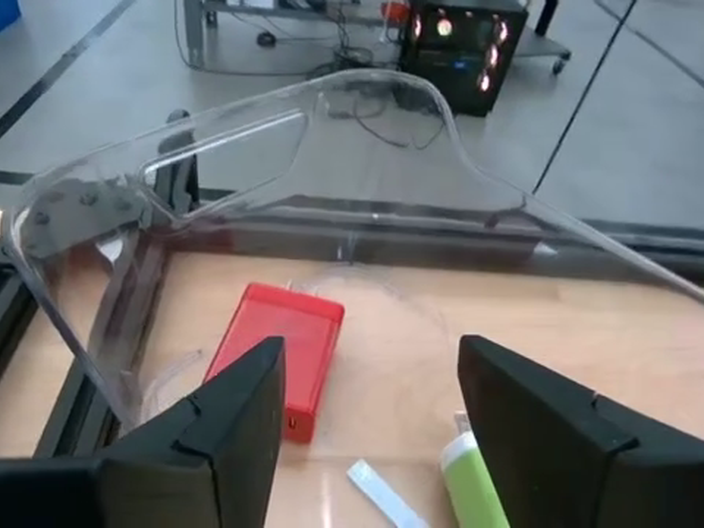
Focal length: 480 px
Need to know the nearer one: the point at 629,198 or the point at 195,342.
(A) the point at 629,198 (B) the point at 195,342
(B)
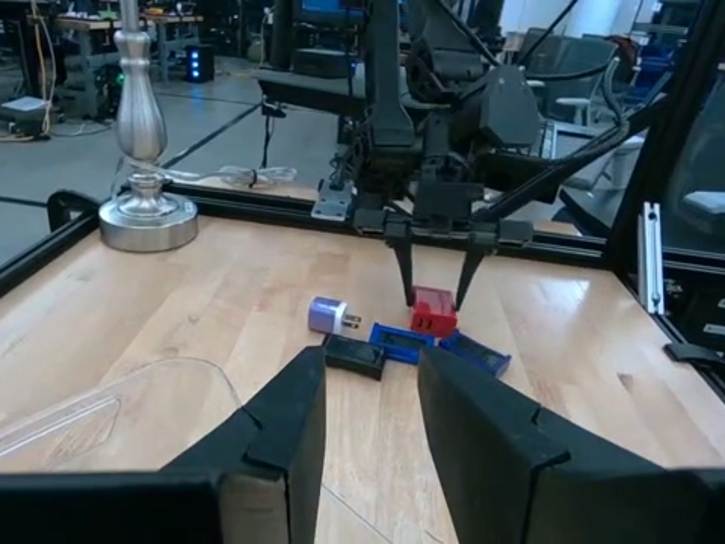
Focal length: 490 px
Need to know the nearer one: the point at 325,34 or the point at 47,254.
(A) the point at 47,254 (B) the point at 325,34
(A)
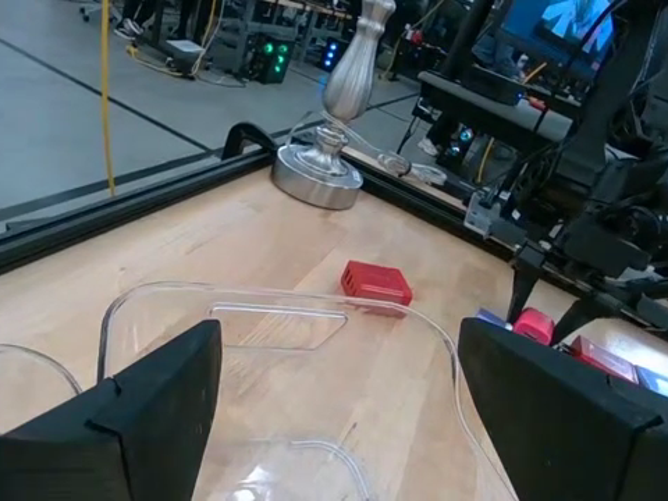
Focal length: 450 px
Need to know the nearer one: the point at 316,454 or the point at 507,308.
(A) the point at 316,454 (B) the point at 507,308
(A)
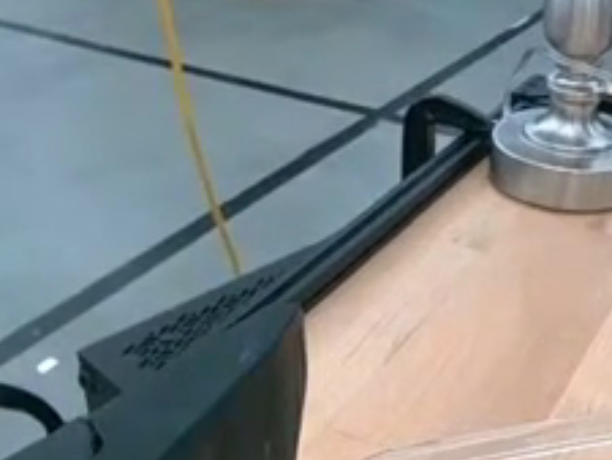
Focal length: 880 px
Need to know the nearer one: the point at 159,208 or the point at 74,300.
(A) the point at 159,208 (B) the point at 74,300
(B)
